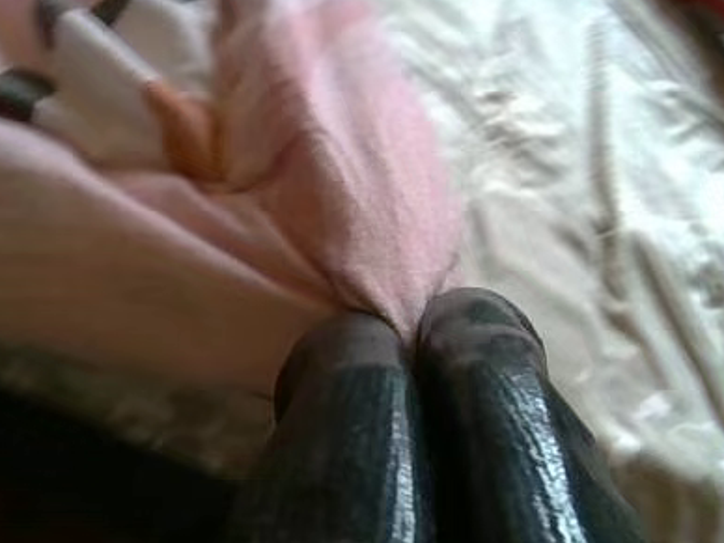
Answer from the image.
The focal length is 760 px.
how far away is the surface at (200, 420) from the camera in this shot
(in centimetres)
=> It's roughly 52.1 centimetres from the lens.
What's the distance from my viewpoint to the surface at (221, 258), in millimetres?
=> Approximately 114 millimetres.
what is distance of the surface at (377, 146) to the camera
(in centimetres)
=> 11.8 centimetres or so.
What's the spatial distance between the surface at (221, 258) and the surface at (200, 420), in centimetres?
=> Approximately 43.2 centimetres.
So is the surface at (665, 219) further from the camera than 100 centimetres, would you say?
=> No.
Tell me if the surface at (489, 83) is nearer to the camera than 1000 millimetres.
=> Yes.
